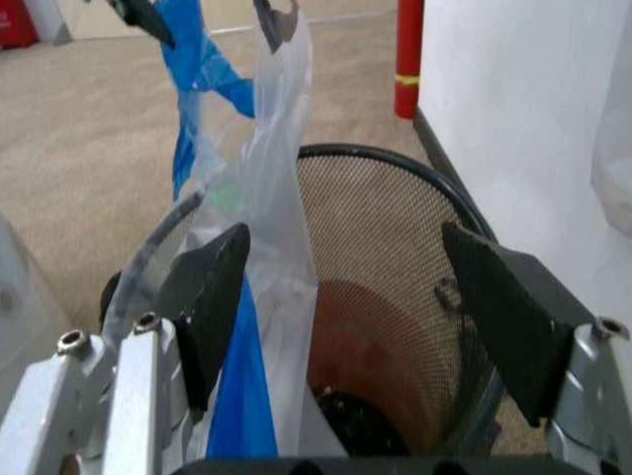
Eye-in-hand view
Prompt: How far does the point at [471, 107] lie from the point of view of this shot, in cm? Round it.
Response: 59

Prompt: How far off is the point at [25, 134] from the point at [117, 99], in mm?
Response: 344

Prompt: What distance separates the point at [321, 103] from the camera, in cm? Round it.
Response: 115

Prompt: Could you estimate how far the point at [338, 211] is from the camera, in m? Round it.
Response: 0.30

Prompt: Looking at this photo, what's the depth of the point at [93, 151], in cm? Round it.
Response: 107

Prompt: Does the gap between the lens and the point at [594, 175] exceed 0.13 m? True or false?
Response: true

